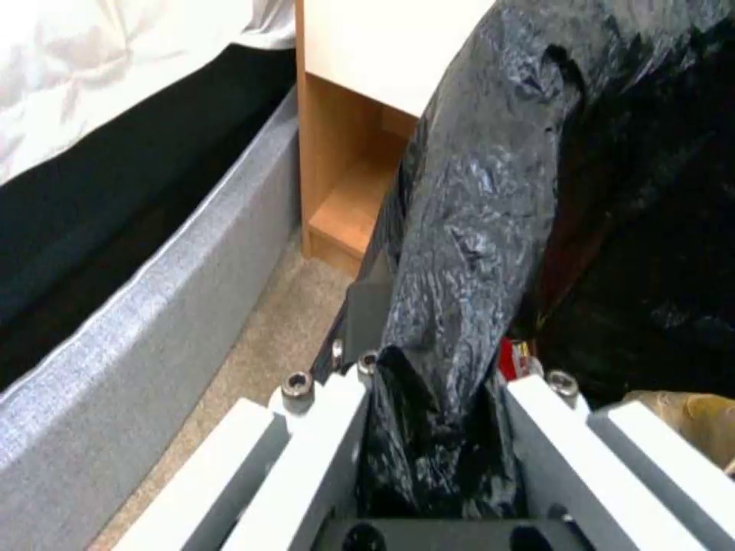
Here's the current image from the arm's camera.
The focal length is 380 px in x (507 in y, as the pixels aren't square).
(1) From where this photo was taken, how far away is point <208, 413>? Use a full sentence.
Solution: The range from the camera to point <208, 413> is 52.8cm.
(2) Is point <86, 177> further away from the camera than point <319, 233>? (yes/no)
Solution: no
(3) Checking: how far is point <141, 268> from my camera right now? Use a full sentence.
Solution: The depth of point <141, 268> is 42.0cm.
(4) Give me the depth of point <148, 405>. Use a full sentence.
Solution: From the viewpoint of this photo, point <148, 405> is 43.4cm away.
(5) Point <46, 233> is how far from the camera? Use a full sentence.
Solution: Looking through the camera, point <46, 233> is about 32.5cm away.
